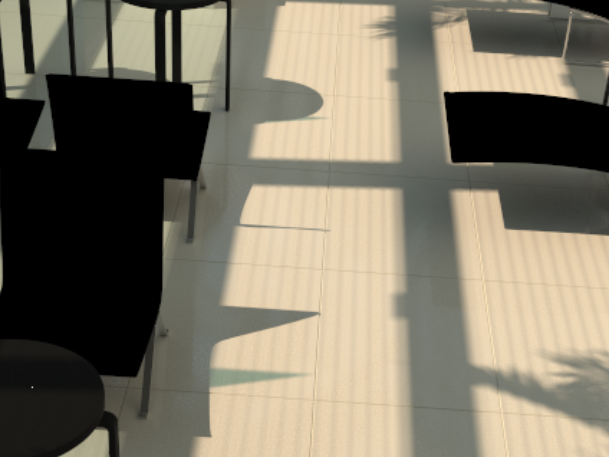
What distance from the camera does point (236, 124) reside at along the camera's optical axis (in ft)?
26.0

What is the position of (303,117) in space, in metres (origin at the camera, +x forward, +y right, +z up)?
(8.09, 0.00, 0.69)

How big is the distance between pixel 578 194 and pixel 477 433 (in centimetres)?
246

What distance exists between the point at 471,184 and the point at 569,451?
2.48 metres

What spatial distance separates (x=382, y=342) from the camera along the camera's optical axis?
230 inches

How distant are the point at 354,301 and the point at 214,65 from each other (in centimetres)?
310

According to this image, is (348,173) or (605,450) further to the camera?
(348,173)

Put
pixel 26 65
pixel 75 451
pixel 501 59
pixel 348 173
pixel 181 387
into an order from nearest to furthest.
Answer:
1. pixel 75 451
2. pixel 181 387
3. pixel 348 173
4. pixel 26 65
5. pixel 501 59

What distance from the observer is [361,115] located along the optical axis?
26.7ft

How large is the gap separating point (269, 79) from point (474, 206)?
208 centimetres

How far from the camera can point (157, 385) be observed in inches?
215

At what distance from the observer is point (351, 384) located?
5543 millimetres

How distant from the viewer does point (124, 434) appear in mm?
5142

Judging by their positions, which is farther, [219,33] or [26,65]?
[219,33]

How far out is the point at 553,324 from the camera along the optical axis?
6.07 m

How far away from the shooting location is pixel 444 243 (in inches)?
265

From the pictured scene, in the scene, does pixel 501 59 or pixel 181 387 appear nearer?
pixel 181 387

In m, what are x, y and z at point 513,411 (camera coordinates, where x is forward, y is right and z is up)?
(5.42, 0.92, -0.80)

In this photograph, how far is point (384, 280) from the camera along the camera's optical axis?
635cm

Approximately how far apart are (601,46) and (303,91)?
2.47 metres

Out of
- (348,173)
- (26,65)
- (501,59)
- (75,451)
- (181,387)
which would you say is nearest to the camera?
(75,451)

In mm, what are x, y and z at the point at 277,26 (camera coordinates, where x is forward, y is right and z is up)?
(9495, -193, 1464)

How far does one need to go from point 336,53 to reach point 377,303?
335cm
